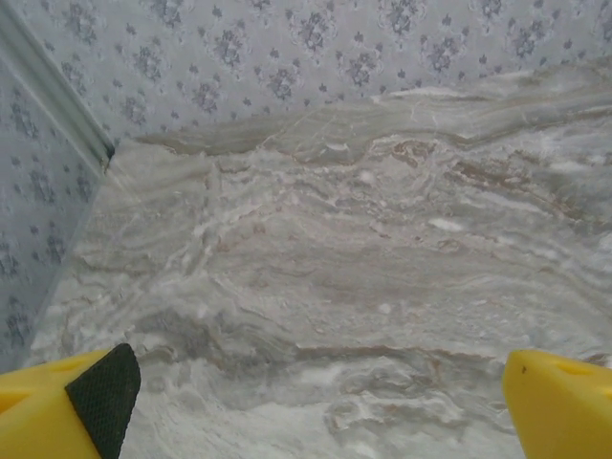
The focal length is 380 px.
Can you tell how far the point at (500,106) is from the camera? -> 48.7 cm
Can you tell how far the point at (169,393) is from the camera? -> 32.6 cm
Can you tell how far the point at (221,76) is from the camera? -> 53.4 cm
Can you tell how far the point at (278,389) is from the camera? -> 31.3 cm
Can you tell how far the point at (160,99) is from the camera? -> 55.8 cm
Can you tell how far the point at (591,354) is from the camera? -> 28.8 cm
